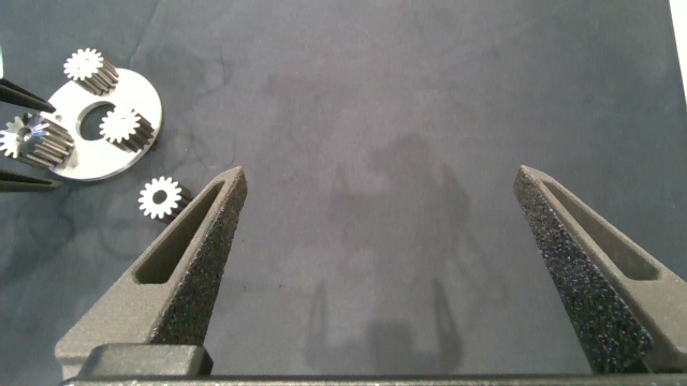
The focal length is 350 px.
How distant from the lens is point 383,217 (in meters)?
0.338

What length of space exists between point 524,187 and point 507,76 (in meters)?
0.308

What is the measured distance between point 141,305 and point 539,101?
401 mm

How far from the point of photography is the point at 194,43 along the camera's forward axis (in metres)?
0.420

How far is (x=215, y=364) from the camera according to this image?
0.305 m

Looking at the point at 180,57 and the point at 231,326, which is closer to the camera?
the point at 231,326

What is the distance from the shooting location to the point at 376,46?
401mm

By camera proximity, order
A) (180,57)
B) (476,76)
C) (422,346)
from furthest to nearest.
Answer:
(180,57) → (476,76) → (422,346)

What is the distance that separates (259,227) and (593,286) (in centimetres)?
29.8

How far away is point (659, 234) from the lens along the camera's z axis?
316mm

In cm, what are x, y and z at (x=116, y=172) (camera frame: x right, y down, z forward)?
(-24.4, -2.3, 36.5)

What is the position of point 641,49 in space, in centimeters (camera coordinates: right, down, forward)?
(32.0, -15.7, 37.9)

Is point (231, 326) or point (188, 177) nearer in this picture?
point (231, 326)

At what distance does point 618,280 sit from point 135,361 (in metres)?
0.099

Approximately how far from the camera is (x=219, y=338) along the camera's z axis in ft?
1.022

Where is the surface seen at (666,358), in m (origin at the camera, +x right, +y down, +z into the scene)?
(0.060, 0.031, 0.066)

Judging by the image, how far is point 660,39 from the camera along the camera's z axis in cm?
38.1

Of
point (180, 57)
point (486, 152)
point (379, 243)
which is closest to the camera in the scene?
point (379, 243)

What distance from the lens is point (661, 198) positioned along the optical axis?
0.326 metres

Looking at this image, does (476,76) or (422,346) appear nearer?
(422,346)

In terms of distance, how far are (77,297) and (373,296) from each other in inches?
11.12

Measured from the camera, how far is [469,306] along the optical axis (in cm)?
30.8

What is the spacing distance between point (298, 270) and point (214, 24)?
1.058 feet
